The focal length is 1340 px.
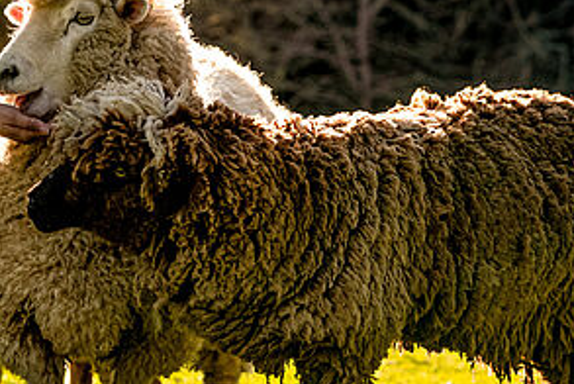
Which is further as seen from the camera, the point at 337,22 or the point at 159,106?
the point at 337,22

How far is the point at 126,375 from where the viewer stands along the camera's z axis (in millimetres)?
4846

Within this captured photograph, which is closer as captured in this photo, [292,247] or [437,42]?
[292,247]

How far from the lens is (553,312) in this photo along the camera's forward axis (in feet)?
16.5

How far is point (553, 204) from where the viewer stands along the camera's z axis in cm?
493

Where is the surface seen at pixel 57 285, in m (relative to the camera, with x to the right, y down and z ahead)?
(-0.81, 0.33, 4.68)

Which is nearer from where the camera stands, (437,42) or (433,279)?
(433,279)

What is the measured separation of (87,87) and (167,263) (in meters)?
0.99

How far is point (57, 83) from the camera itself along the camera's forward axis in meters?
4.90

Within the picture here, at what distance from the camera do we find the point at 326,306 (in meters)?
4.25

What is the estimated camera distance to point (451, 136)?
4876 mm

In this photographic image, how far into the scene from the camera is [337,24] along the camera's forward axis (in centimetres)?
2630

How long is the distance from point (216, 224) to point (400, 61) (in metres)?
22.2

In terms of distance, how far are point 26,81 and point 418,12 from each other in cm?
2182

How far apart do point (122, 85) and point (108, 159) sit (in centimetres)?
48

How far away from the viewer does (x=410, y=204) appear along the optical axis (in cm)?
457

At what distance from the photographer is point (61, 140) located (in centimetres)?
460

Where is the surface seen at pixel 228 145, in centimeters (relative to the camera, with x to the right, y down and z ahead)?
(-19, -15, 426)

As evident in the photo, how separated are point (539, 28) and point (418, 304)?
2280 cm

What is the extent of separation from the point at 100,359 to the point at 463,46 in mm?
22423

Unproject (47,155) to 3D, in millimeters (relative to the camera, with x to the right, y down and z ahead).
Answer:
(-863, -129, 4787)
